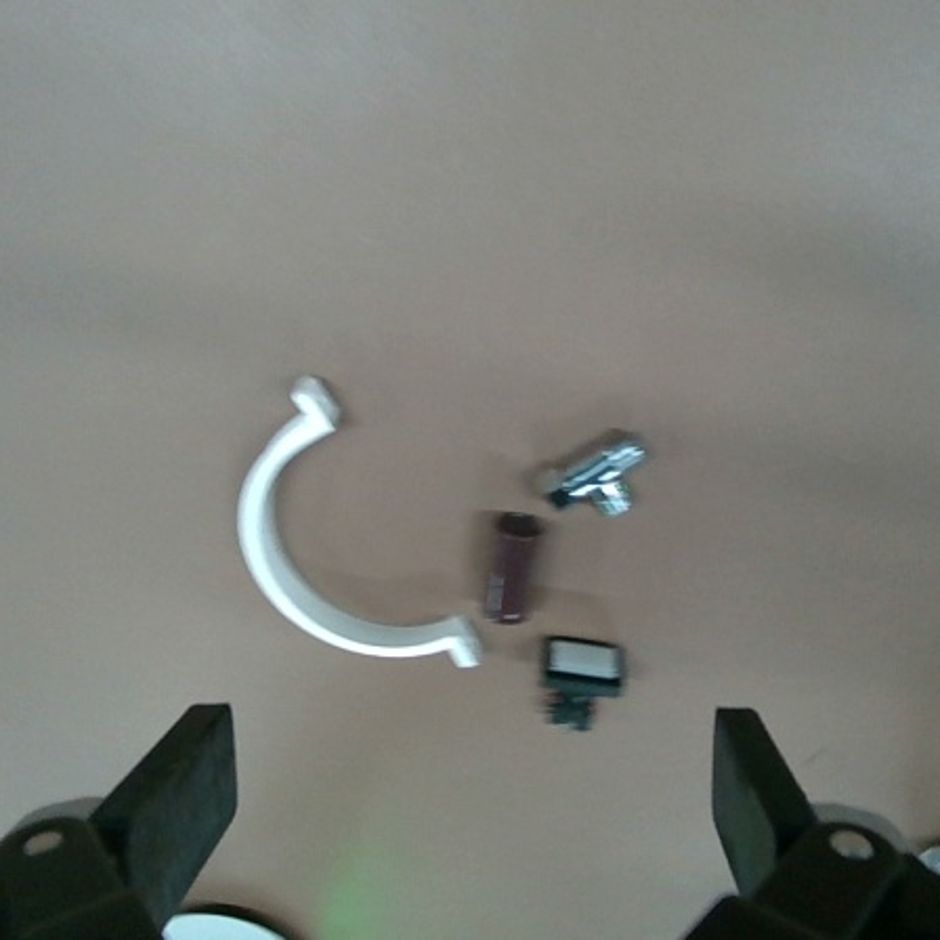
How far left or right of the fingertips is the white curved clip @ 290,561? My estimate is 5.4 inches to the left.
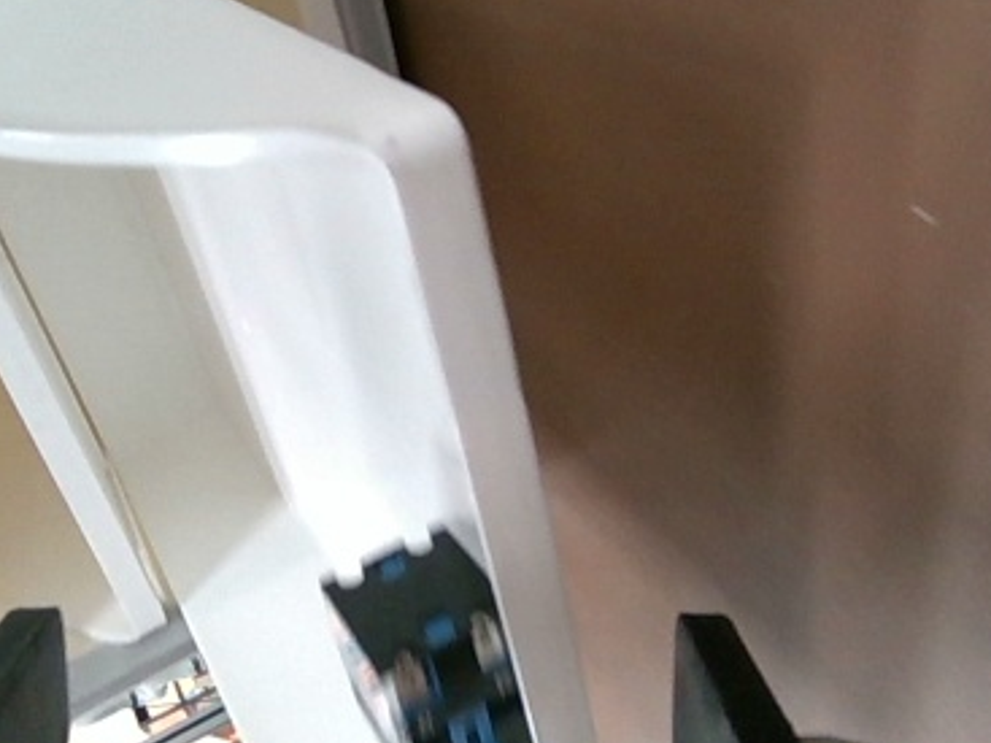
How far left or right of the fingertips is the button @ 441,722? My estimate is 0.5 inches to the right.
